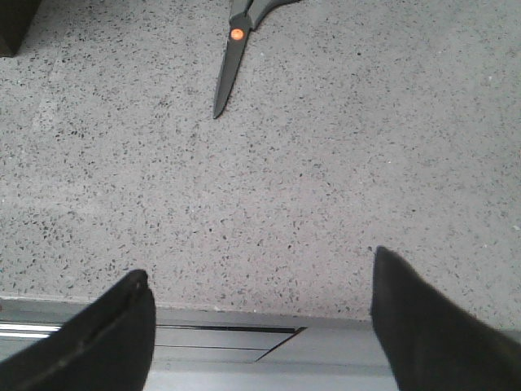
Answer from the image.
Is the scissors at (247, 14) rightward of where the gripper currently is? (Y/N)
N.
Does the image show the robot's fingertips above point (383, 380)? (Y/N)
Y.
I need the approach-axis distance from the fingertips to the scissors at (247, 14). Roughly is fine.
Around 27 centimeters to go.
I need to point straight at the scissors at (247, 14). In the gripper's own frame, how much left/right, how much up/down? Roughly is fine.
The gripper should go 1 centimeter left and 9 centimeters up.
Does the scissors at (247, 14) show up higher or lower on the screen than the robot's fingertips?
In the photo, the scissors at (247, 14) appears higher than the robot's fingertips.
